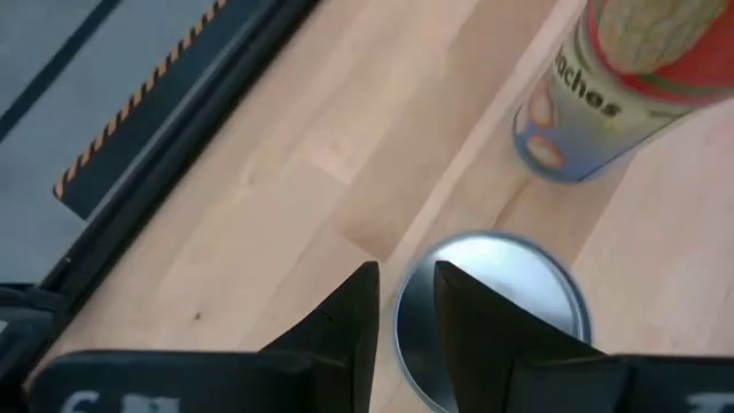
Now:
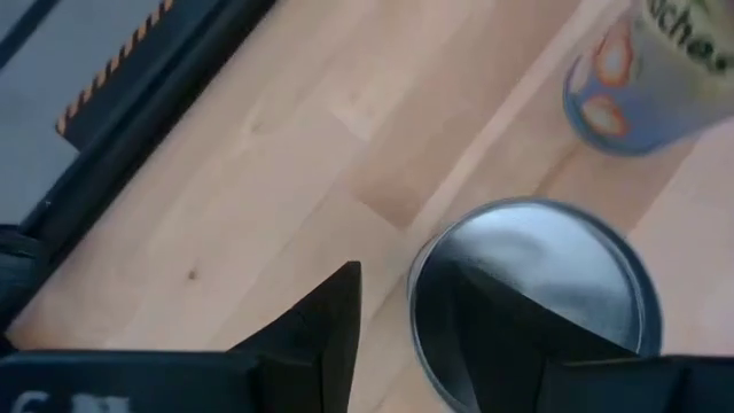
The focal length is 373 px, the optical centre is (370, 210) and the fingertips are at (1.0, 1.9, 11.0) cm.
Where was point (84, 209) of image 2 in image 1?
[99, 264]
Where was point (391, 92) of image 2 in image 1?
[367, 142]
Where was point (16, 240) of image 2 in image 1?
[38, 296]
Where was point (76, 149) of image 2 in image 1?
[78, 216]
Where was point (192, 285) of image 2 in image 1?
[198, 324]
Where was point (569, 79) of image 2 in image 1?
[515, 123]
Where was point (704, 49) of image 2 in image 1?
[596, 100]
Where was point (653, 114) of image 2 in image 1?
[578, 148]
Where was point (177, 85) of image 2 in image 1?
[179, 149]
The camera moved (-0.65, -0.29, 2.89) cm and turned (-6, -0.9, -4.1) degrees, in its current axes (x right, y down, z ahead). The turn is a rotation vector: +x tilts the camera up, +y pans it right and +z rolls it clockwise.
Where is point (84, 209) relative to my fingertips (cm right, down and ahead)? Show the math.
Match in image 1: (99, 264)
Lens distortion: small
Without the rotation = (99, 264) rotated by (6, 0.9, 4.1) degrees = (108, 205)
Parallax in x = 108 - 84 = 24 px
Pixels from centre = 108 - 370 = -262 px
Depth = (focal length * move right - pixels from centre * move ahead) / parallax = (373 * (-0.65) - (-262) * 2.89) / 24 = (-242.45 - (-757.18)) / 24 = 514.73 / 24 = 21.4 cm
Right of the camera ≈ -16.6 cm
Down from the camera ≈ -0.1 cm
From the fingertips = (right, down, depth) - fingertips = (-16.6, -0.1, 21.4) - (1.0, 1.9, 11.0) = (-17.6, -2.0, 10.4) cm
Between the fingers? no
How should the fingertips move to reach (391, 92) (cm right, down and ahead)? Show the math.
Match in image 1: (367, 142)
Lens distortion: small
Without the rotation = (367, 142) rotated by (6, 0.9, 4.1) degrees = (379, 101)
Parallax in x = 379 - 391 = -12 px
Pixels from centre = 379 - 370 = 9 px
Depth = (focal length * move right - pixels from centre * move ahead) / parallax = (373 * (-0.65) - 9 * 2.89) / (-12) = (-242.45 - 26.01) / (-12) = -268.46 / (-12) = 22.4 cm
Right of the camera = (x - centre x) * depth / focal length = (391 - 370) * 22.4 / 373 = 1.3 cm
Down from the camera = (y - centre y) * depth / focal length = (92 - 210) * 22.4 / 373 = -7.1 cm
From the fingertips = (right, down, depth) - fingertips = (1.3, -7.1, 22.4) - (1.0, 1.9, 11.0) = (0.3, -9.0, 11.4) cm
Between the fingers? no
